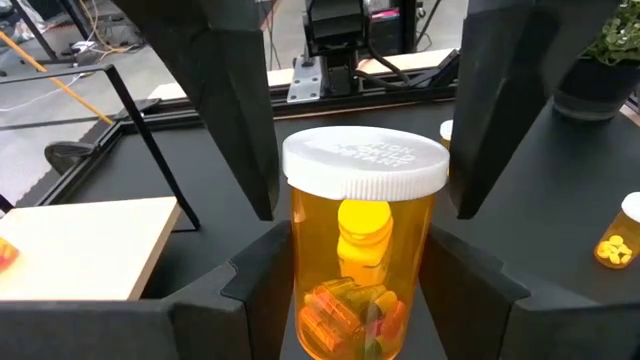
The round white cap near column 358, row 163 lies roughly 4.2 centimetres from the fingertips.
